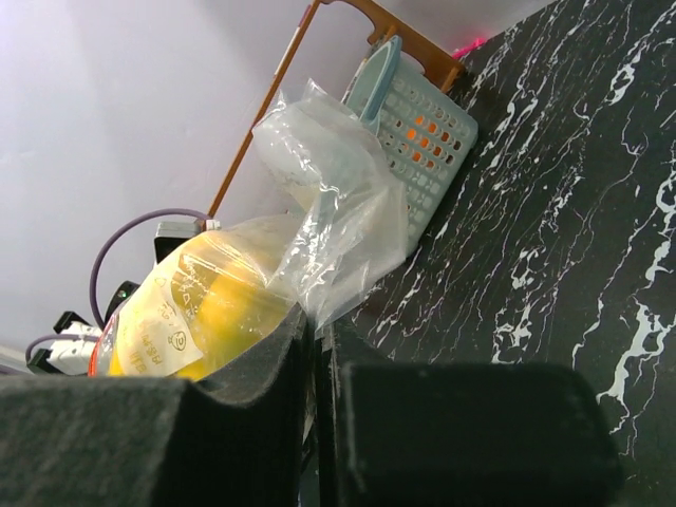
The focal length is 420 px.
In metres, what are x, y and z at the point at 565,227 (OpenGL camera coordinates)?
(0.199, 0.026, -0.361)

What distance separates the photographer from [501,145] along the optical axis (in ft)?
1.723

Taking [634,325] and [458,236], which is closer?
[634,325]

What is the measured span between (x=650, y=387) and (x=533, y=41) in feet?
1.667

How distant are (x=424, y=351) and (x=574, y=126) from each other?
0.926ft

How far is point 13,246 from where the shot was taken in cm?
86.2

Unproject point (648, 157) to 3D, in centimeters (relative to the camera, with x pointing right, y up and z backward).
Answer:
(23.8, 7.6, -31.6)

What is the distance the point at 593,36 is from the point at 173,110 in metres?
0.730

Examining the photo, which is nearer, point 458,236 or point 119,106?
point 458,236

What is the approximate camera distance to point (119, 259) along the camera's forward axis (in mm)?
890

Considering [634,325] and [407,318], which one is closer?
[634,325]

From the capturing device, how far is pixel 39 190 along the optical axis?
84.2 centimetres

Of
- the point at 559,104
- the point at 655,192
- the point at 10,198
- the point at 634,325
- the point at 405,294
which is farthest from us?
the point at 10,198

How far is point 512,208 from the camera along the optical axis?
444mm

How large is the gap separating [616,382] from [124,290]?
457 millimetres

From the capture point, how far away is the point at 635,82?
36.4 cm

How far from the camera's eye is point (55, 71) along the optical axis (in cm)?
79.2

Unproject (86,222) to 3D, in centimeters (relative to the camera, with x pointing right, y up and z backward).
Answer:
(-53.4, 7.4, -87.0)

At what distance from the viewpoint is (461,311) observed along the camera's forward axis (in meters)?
0.443

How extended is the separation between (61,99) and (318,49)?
51.8cm

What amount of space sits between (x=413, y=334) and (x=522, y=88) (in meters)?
0.352

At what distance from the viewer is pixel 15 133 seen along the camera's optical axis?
810 millimetres

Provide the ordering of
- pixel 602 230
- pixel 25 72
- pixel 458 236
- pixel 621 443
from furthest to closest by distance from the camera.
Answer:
1. pixel 25 72
2. pixel 458 236
3. pixel 602 230
4. pixel 621 443
